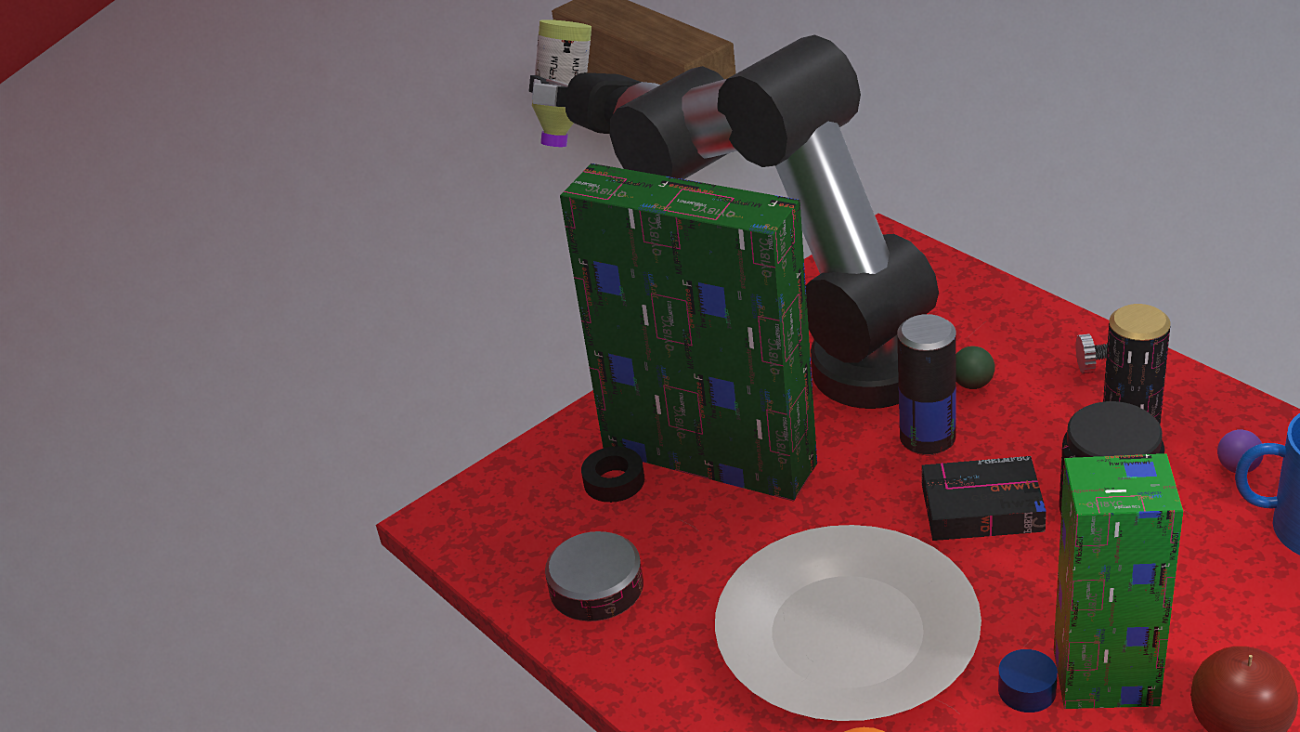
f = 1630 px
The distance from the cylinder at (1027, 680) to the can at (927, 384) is thirty-one centimetres.
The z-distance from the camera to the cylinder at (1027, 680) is one hundred thirty centimetres.
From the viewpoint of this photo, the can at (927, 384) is one hundred fifty centimetres away.
